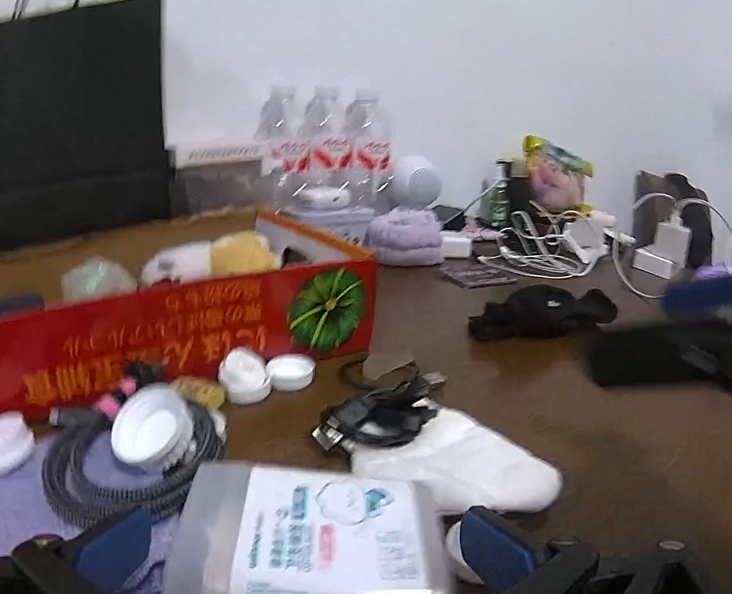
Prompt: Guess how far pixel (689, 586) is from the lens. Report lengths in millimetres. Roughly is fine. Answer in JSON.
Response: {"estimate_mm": 65}

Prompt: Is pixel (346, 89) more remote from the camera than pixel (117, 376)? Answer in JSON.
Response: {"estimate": true}

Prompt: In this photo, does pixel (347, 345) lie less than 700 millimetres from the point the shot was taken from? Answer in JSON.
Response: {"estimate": true}

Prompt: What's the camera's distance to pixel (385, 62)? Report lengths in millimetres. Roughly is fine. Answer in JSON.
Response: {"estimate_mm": 670}

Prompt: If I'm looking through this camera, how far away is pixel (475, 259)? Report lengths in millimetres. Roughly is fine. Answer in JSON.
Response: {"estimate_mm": 642}

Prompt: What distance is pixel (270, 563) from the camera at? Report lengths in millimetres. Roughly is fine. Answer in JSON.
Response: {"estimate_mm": 117}

